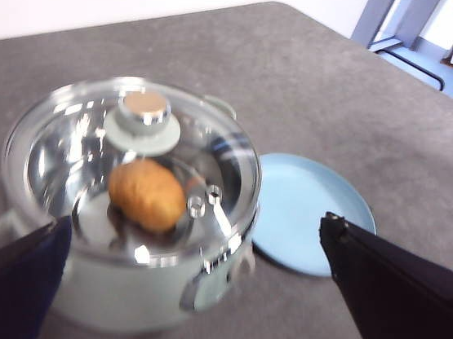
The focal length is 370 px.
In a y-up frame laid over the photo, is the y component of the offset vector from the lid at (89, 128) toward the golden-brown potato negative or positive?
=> negative
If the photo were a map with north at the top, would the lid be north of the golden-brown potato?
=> yes
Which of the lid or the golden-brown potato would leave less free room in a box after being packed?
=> the lid
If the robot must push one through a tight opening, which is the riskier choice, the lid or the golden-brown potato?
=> the lid
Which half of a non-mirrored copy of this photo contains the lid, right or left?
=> left
